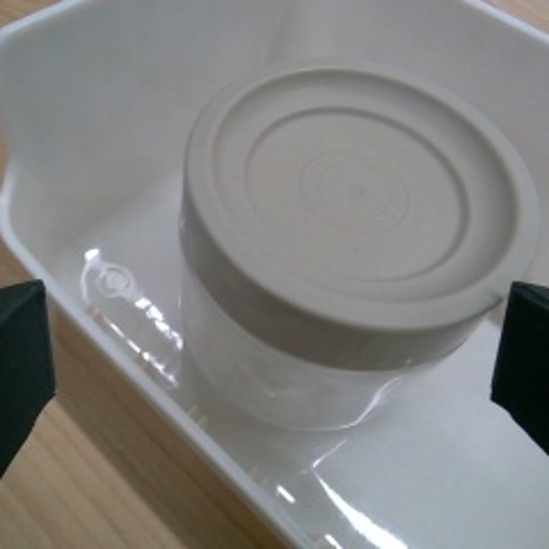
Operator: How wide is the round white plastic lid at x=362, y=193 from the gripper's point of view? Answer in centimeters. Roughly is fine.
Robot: roughly 8 cm
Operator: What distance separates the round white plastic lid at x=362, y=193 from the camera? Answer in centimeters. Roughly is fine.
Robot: About 12 cm.
